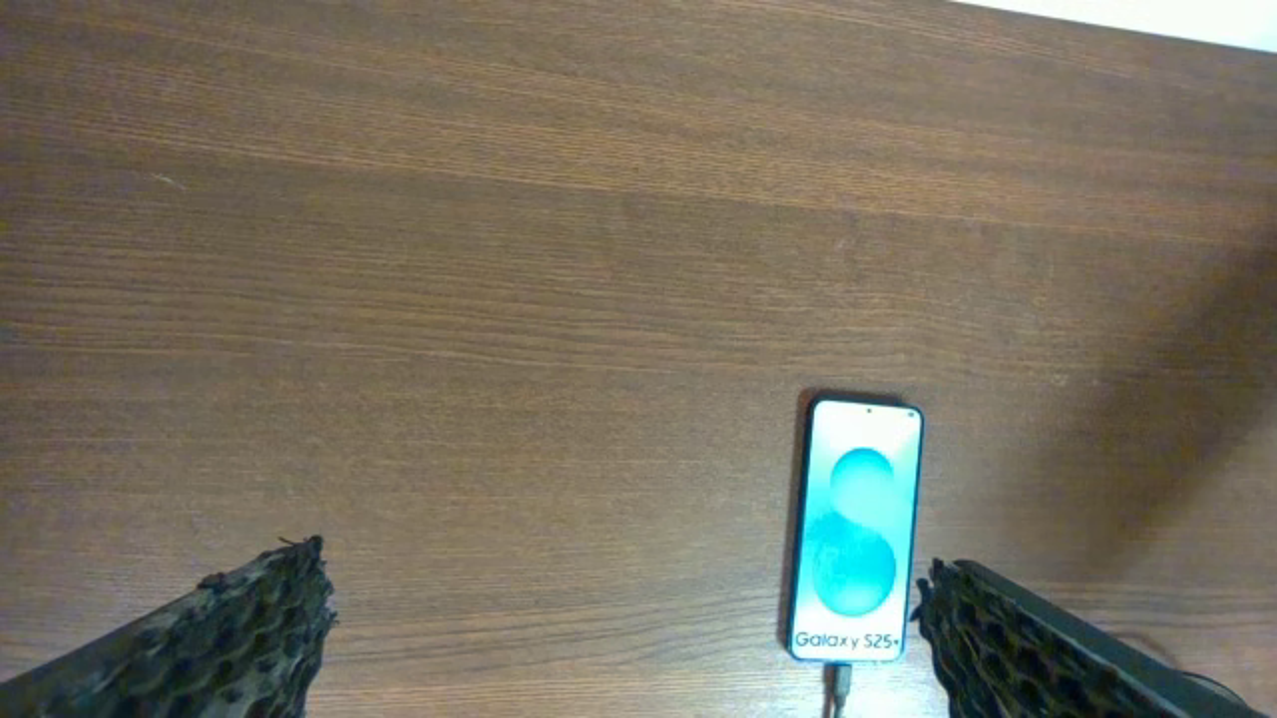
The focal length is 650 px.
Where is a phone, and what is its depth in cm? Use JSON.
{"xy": [862, 451], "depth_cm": 39.6}
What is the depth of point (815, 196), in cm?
40.5
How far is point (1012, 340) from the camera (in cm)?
43.1
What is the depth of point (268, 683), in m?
0.082
